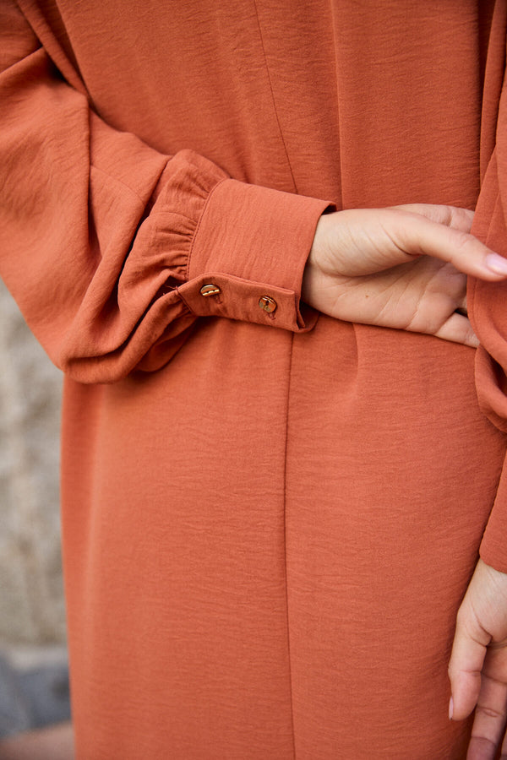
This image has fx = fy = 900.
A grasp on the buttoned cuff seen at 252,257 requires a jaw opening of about 8.0cm.
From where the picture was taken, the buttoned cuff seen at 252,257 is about 54.2cm away.
